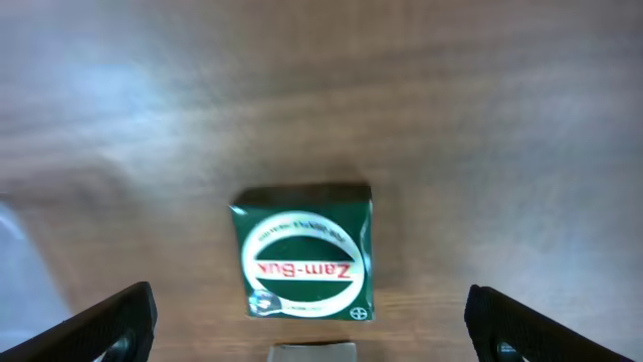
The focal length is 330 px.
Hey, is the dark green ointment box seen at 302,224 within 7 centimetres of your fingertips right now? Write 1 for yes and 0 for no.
1
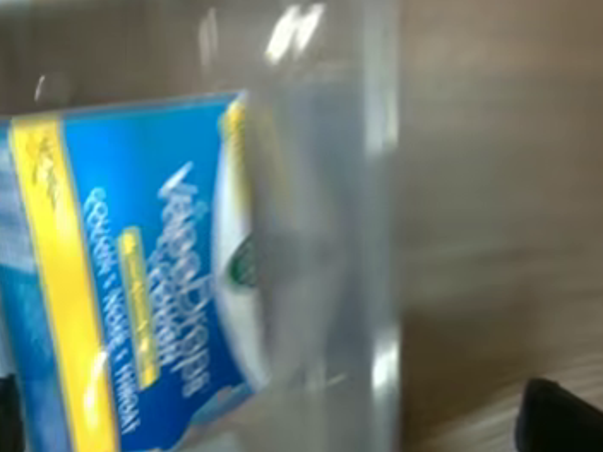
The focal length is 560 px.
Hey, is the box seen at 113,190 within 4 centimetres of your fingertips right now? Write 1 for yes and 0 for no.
0
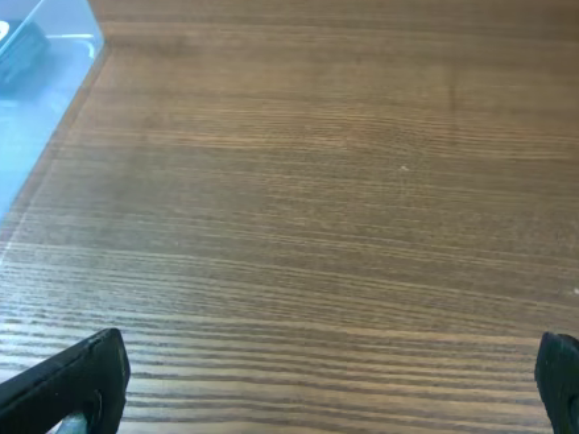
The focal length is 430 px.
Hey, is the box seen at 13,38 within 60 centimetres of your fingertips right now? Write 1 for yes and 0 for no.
1
